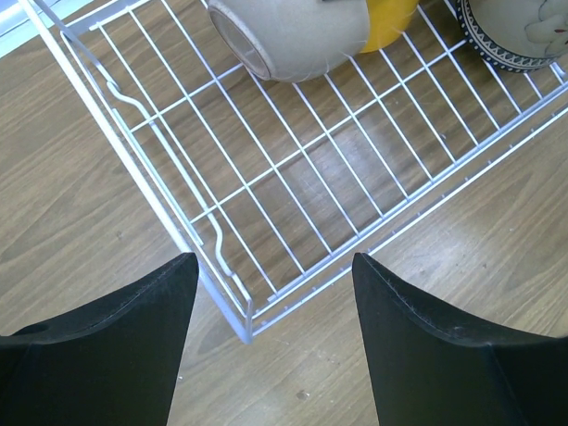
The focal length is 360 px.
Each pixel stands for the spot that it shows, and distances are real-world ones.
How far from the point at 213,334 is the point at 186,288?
202 millimetres

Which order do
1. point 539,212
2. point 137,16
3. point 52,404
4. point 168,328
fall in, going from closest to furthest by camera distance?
point 52,404, point 168,328, point 137,16, point 539,212

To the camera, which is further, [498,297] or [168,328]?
[498,297]

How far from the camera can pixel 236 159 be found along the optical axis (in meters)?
0.33

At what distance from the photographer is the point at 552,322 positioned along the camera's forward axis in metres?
0.35

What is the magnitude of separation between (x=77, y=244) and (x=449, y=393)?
32.8 cm

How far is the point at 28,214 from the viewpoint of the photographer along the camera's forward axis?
0.31m

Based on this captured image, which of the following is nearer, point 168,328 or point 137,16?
point 168,328

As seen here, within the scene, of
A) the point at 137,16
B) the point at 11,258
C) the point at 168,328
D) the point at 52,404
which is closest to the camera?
the point at 52,404

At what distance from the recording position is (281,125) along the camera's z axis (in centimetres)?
34.0

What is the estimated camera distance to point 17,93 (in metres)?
0.32

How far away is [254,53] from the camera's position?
8.97 inches

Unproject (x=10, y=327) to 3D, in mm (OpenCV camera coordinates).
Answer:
(-231, 97, 305)

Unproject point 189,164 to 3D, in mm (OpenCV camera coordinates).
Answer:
(-86, -44, 330)

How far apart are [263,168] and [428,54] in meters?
0.20

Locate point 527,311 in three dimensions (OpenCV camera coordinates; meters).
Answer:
(0.240, 0.097, 0.350)

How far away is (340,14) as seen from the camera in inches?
8.26

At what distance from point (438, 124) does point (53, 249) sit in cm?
37.4

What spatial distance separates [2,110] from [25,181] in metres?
0.07

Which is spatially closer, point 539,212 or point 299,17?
point 299,17

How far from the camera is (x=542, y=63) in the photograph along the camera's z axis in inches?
12.03

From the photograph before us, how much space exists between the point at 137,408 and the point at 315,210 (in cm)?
25.9

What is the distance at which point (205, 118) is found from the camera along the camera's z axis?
334 millimetres
